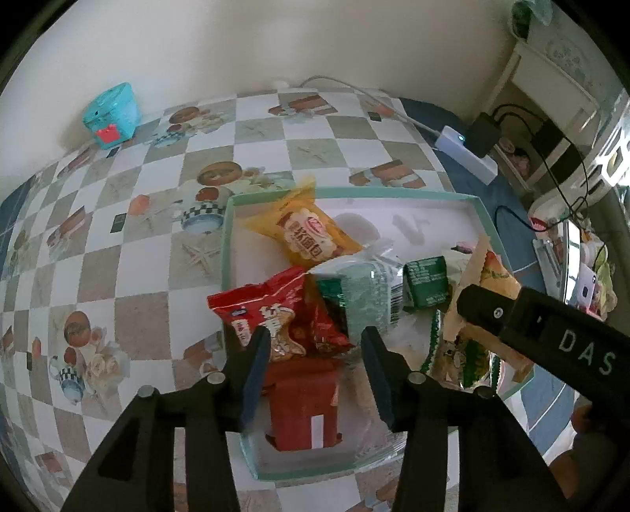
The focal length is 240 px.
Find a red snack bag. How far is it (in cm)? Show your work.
Position in the image: (270, 305)
Edge pixels: (255, 284), (281, 360)
Size in the image = sqrt((281 - 255)**2 + (360 - 284)**2) = 80 px
True size ~ 5.4 cm
Depth = focal length * true size / size in the image = 240 * 5.4 / 80 = 16.2 cm
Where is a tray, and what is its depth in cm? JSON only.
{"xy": [425, 223], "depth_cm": 25.1}
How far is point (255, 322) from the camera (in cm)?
14.7
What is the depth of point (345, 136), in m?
0.296
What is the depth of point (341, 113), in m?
0.321
